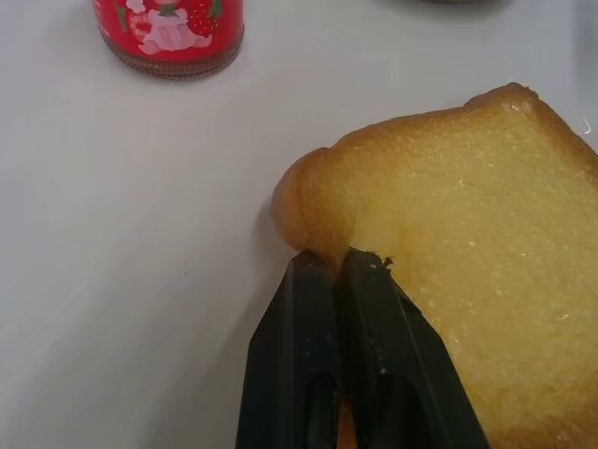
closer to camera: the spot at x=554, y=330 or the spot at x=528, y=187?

The spot at x=554, y=330

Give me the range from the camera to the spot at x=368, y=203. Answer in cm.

Roughly 10.1 centimetres

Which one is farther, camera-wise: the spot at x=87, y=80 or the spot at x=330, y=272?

The spot at x=87, y=80

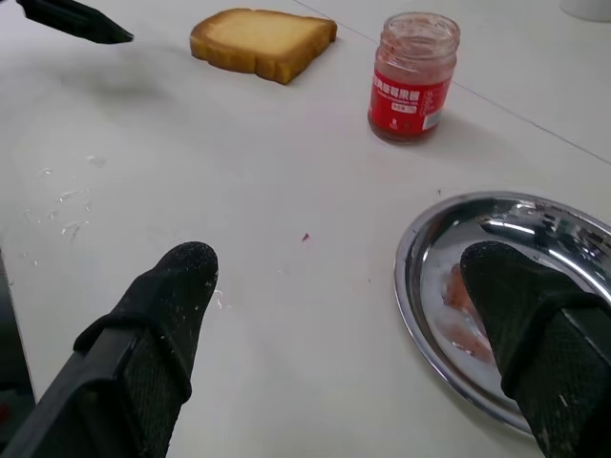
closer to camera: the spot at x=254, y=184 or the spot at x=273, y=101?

The spot at x=254, y=184

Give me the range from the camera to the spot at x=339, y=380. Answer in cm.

Roughly 18.6 centimetres

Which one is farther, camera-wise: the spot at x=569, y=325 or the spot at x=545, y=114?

The spot at x=545, y=114

